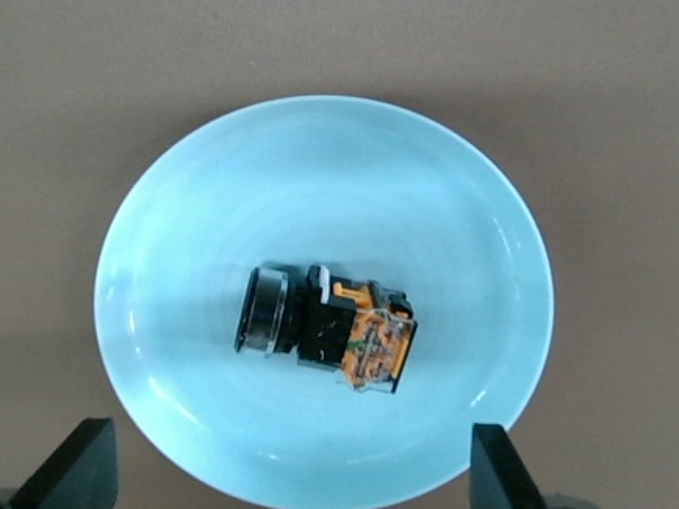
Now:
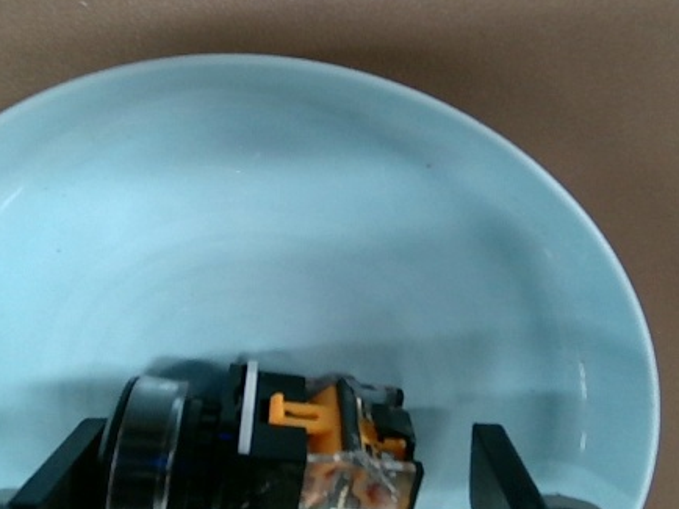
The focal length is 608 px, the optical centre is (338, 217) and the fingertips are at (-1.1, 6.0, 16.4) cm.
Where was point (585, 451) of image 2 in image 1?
[514, 325]
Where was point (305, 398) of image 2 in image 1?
[352, 288]
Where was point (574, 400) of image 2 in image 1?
[510, 303]
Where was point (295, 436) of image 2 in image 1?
[349, 302]
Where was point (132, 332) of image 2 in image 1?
[254, 249]
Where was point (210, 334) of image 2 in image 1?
[298, 251]
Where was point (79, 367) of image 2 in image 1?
[221, 266]
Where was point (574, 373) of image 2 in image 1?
[510, 288]
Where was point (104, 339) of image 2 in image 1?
[237, 251]
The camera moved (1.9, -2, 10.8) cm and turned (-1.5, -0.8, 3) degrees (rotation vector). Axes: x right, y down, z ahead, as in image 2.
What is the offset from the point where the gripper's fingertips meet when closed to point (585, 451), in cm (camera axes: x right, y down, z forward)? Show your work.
Match in image 1: (514, 325)
Lens distortion: small
With the camera's turn undone = (514, 325) rotated by (1.5, 0.8, -3) degrees = (527, 300)
Disparity in y = 300 - 451 = -151 px
Pixels from centre = 300 - 217 = 83 px
Depth = (focal length * move down - pixels from centre * move ahead) / disparity = (608 * (-2) - 83 * 10.8) / (-151) = (-1216 - 896.4) / (-151) = -2112.4 / (-151) = 14.0 cm
Right of the camera ~ 5.8 cm
Down from the camera ~ 5.5 cm
Offset = (right, down, depth) - fingertips = (5.8, 5.5, 14.0) - (-1.1, 6.0, 16.4) = (6.9, -0.5, -2.4) cm
Between the fingers? no
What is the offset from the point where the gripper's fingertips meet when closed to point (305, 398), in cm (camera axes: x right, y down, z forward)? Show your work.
Match in image 1: (352, 288)
Lens distortion: small
With the camera's turn undone = (352, 288) rotated by (1.5, 0.8, -3) degrees = (364, 271)
Disparity in y = 271 - 398 = -127 px
Pixels from centre = 271 - 217 = 54 px
Depth = (focal length * move down - pixels from centre * move ahead) / disparity = (608 * (-2) - 54 * 10.8) / (-127) = (-1216 - 583.2) / (-127) = -1799.2 / (-127) = 14.2 cm
Right of the camera = (x - centre x) * depth / focal length = (305 - 338) * 14.2 / 608 = -0.8 cm
Down from the camera = (y - centre y) * depth / focal length = (398 - 217) * 14.2 / 608 = 4.2 cm
Offset = (right, down, depth) - fingertips = (-0.8, 4.2, 14.2) - (-1.1, 6.0, 16.4) = (0.3, -1.8, -2.2) cm
Between the fingers? no
